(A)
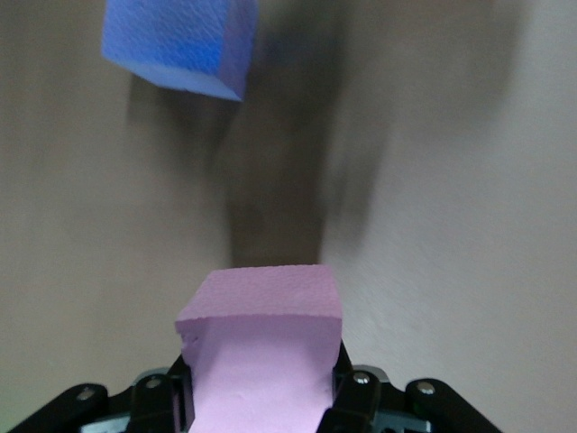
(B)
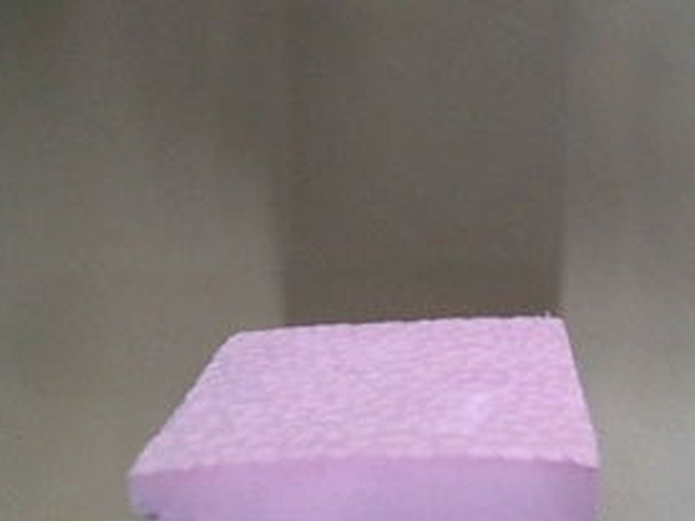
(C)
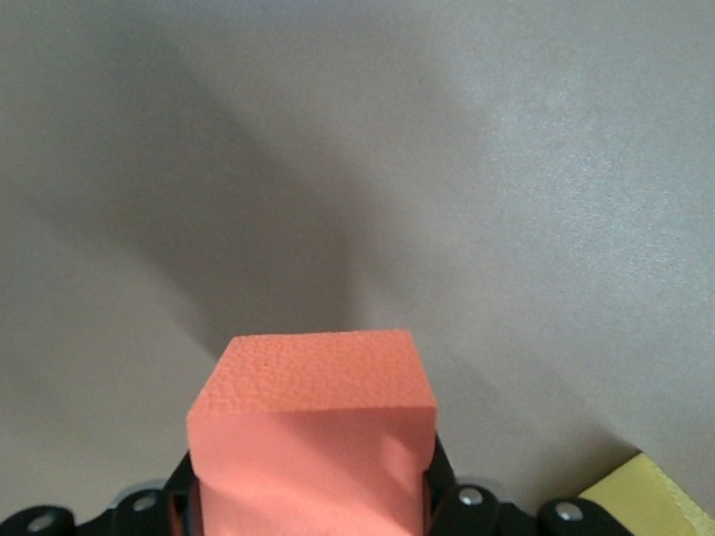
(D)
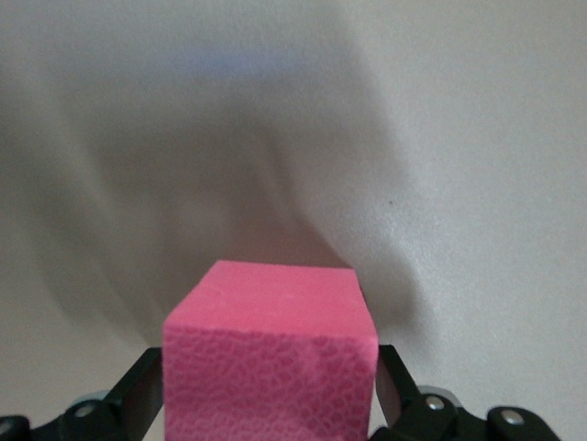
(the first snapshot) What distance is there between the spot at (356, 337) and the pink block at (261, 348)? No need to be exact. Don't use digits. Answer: twelve centimetres
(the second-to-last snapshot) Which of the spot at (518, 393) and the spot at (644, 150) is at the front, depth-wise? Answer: the spot at (644, 150)
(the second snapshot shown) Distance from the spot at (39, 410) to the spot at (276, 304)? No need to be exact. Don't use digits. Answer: seven centimetres
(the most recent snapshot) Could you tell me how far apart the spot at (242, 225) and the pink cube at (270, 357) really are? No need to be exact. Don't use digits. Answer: seven centimetres
